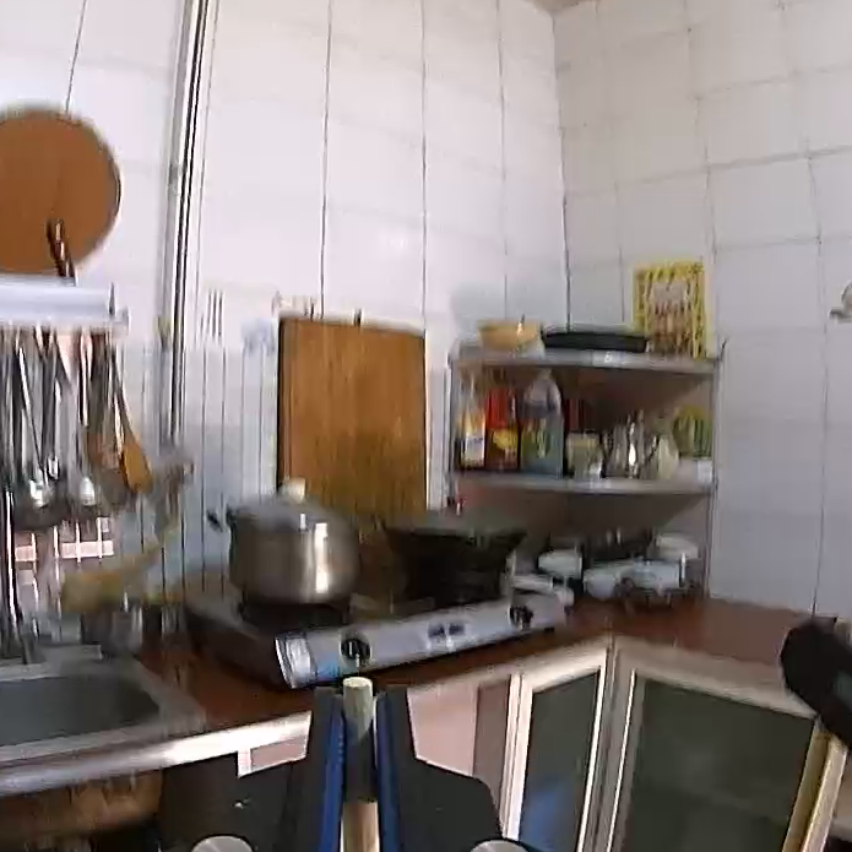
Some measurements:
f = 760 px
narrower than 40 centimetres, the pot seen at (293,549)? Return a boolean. true
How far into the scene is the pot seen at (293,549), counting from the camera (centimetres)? Approximately 131.7 centimetres.
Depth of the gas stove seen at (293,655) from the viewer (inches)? Roughly 47.1 inches from the viewpoint.
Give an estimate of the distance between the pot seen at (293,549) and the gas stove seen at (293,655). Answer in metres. Approximately 0.204 metres.
